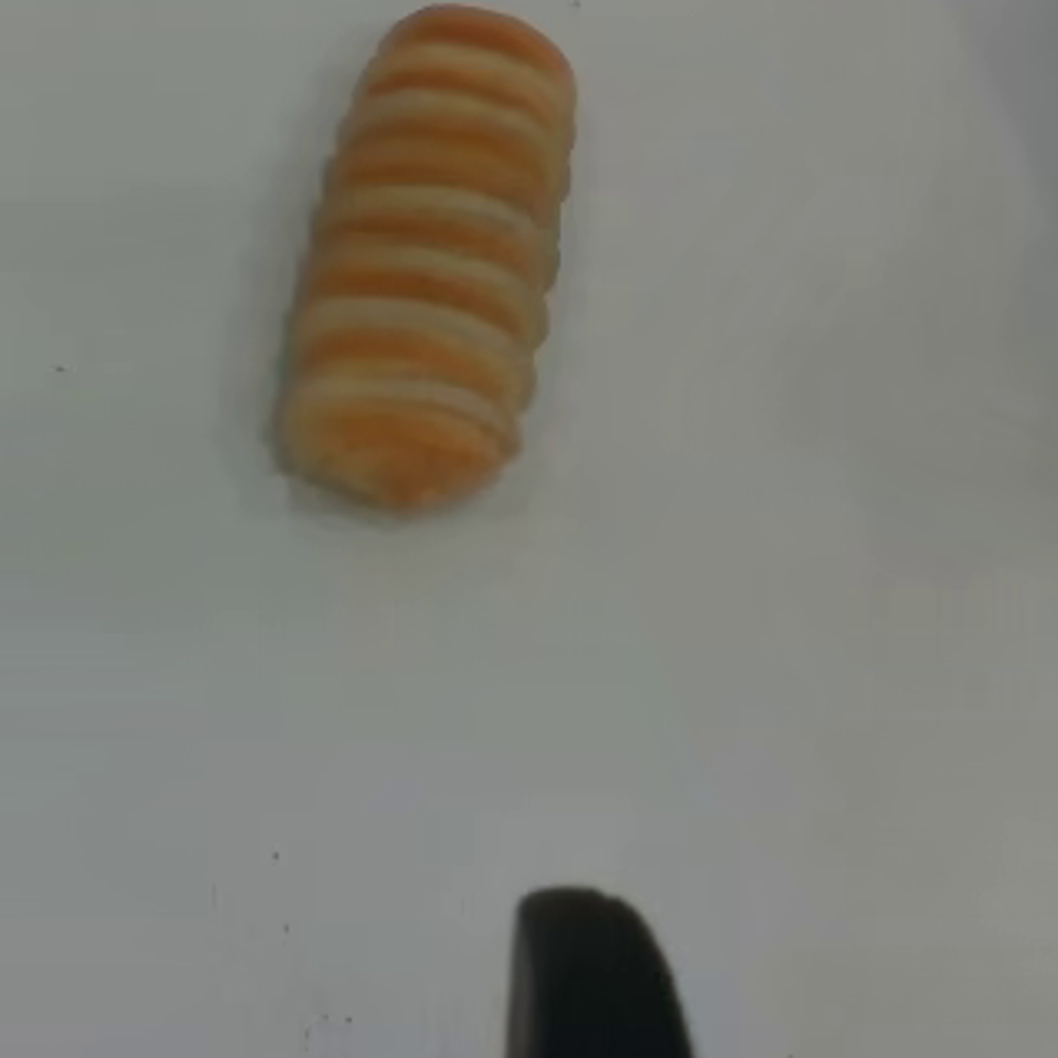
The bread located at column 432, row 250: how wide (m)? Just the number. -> 0.065
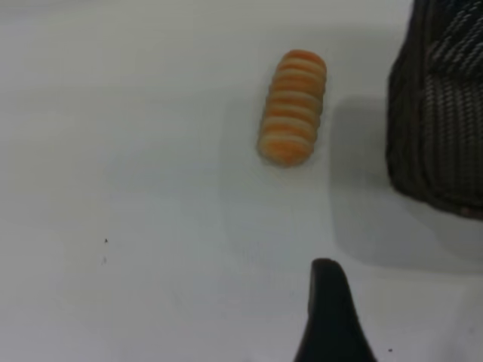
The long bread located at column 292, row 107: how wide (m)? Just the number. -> 0.065
